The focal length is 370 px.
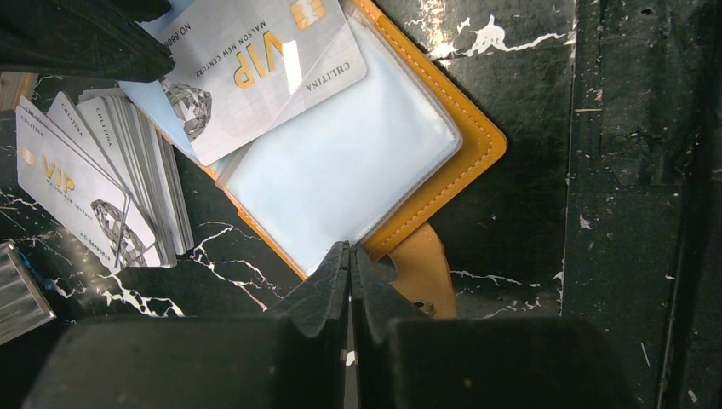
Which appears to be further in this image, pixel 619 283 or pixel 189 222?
pixel 189 222

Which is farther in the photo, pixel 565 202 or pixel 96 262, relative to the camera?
pixel 96 262

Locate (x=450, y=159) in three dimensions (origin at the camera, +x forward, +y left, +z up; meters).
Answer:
(0.120, -0.031, 0.016)

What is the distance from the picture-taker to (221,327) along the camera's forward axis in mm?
33

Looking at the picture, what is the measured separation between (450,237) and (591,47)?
74 millimetres

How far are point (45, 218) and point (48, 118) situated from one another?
0.372 ft

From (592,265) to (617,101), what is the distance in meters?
0.056

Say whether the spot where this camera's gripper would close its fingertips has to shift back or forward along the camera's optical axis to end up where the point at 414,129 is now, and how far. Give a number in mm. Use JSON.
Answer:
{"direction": "back", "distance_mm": 29}

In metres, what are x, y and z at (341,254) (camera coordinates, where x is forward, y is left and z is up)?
(0.127, 0.004, -0.016)

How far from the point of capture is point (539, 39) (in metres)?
0.106

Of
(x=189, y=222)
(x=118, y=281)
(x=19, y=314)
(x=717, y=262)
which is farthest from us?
(x=19, y=314)

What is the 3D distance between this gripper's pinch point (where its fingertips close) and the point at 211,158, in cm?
7.0

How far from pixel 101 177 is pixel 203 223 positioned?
5.3 cm

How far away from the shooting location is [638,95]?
10.8 cm

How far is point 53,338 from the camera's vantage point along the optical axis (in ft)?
0.993

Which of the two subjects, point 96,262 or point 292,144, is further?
point 96,262

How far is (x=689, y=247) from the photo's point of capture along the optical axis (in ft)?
0.367

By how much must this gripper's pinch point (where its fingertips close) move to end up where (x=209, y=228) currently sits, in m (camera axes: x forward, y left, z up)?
(0.040, 0.073, 0.007)

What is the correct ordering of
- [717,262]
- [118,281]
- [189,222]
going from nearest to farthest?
1. [717,262]
2. [189,222]
3. [118,281]

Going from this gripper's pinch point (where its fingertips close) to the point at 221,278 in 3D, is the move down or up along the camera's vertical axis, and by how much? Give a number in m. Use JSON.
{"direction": "down", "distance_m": 0.020}

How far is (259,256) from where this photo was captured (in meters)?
0.180

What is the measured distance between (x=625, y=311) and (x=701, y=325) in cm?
2.0

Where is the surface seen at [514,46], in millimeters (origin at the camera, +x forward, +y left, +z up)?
(109, -48, 48)

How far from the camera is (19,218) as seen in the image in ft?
0.902

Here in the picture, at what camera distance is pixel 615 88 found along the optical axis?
0.362 feet

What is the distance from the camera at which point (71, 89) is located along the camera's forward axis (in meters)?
0.201

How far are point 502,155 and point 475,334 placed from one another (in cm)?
9.9
